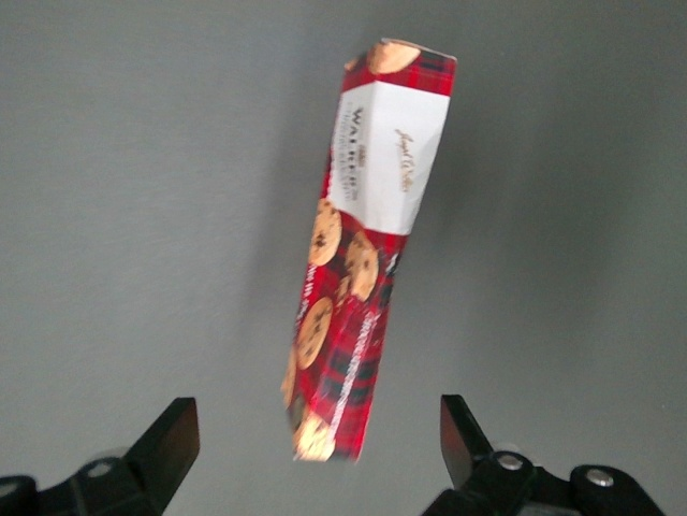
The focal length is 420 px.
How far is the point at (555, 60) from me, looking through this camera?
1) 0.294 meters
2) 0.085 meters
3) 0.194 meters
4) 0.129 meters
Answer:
1)
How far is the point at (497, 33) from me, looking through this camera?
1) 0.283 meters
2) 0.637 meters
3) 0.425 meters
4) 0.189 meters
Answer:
1)
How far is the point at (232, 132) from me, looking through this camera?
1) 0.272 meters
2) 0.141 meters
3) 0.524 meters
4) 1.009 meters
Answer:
1)
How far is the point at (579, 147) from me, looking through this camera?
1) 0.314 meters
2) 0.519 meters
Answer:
1)
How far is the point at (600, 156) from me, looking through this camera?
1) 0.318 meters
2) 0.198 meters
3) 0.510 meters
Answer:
1)
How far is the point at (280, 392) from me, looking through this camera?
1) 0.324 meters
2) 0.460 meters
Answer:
1)
